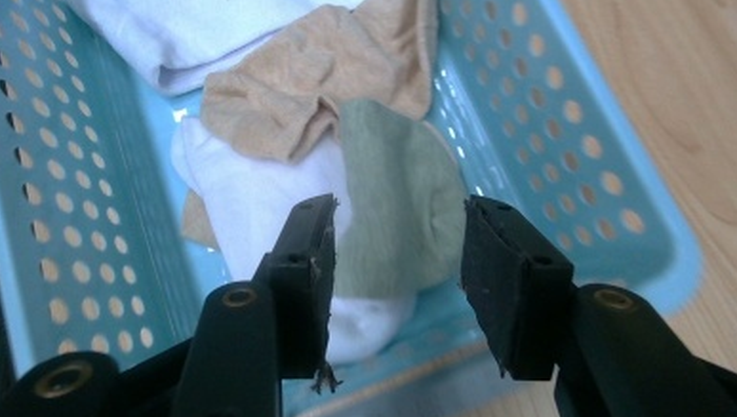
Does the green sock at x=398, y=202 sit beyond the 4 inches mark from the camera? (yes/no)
yes

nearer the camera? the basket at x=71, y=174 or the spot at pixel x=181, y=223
The nearer to the camera, of the basket at x=71, y=174 and the spot at pixel x=181, y=223, is the basket at x=71, y=174.

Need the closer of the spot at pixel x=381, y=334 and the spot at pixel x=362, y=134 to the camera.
Comparing the spot at pixel x=381, y=334 with the spot at pixel x=362, y=134, the nearer to the camera is the spot at pixel x=362, y=134.

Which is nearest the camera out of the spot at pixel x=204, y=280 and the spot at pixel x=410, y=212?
Of the two, the spot at pixel x=204, y=280 and the spot at pixel x=410, y=212, the one nearest the camera is the spot at pixel x=410, y=212.

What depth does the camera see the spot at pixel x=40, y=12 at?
The depth of the spot at pixel x=40, y=12 is 7.9 inches.

